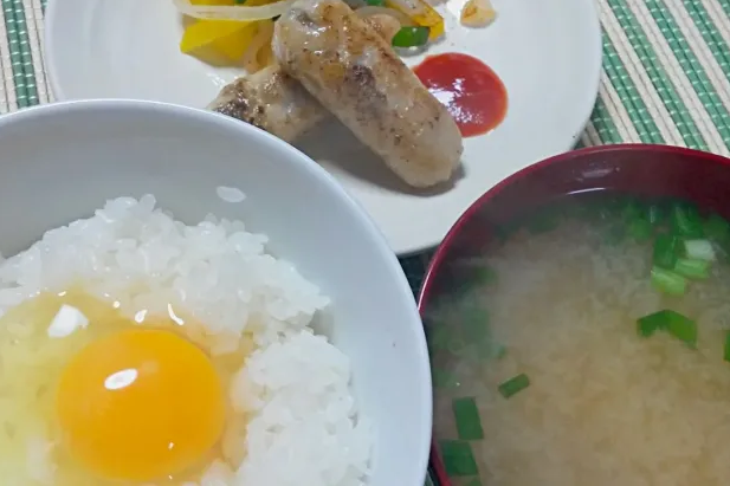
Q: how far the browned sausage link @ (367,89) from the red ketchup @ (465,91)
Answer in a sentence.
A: In the real scene, the browned sausage link @ (367,89) and the red ketchup @ (465,91) are separated by 44 millimeters, point to point.
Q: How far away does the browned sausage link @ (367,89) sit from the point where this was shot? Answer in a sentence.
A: The camera is separated from the browned sausage link @ (367,89) by 368 millimeters.
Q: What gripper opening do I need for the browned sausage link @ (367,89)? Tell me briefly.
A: Measured across, the browned sausage link @ (367,89) comes to 26 millimeters.
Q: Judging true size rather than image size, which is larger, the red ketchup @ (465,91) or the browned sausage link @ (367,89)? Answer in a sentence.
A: Physically, out of the browned sausage link @ (367,89) and the red ketchup @ (465,91), the larger is the browned sausage link.
